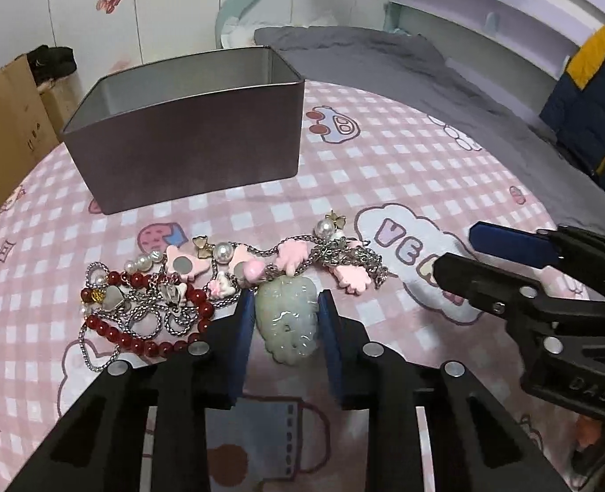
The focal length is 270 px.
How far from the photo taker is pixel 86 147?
10.6 cm

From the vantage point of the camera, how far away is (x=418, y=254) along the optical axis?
150mm

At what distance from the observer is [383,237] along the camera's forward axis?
155mm

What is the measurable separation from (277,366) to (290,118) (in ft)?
0.416

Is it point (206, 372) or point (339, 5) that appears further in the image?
point (339, 5)

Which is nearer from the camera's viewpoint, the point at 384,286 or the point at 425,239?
the point at 384,286

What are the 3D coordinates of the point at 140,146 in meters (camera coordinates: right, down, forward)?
(-0.087, -0.052, 0.121)

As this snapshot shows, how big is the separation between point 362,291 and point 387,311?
16 mm

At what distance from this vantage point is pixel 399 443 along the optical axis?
0.046m

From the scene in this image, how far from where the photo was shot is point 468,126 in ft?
2.195

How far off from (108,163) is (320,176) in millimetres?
135

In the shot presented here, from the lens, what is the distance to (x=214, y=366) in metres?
0.073

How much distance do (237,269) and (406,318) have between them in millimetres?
87

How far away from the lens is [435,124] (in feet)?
0.840

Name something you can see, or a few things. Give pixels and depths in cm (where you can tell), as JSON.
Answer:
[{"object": "pale green jade pendant", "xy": [287, 320], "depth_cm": 11.7}, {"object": "red bead bracelet", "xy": [139, 346]}, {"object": "open grey metal tin", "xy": [192, 143], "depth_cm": 13.3}]

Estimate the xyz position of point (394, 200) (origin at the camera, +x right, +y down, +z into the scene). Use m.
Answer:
(0.061, -0.030, 0.174)

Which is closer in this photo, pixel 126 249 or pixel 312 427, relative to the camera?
pixel 312 427

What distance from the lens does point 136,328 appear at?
110 mm
